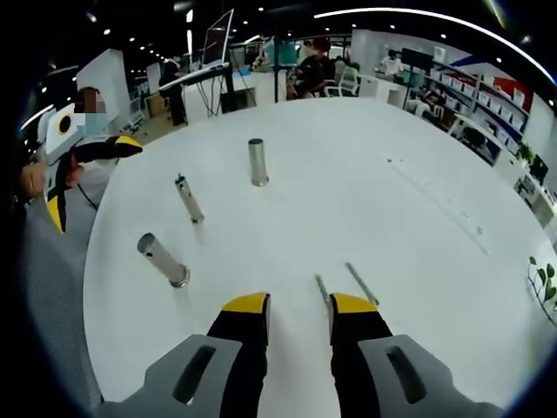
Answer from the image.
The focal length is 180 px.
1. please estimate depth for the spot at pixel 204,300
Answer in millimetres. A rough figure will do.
145
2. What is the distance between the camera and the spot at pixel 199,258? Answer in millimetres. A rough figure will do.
176
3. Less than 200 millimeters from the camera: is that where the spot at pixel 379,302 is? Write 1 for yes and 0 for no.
1
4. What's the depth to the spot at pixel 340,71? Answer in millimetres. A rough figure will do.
1816
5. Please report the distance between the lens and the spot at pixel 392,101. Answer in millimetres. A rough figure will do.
2765
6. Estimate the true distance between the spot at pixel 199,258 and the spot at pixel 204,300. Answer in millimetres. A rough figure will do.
49
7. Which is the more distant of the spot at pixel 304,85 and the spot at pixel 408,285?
spot at pixel 304,85
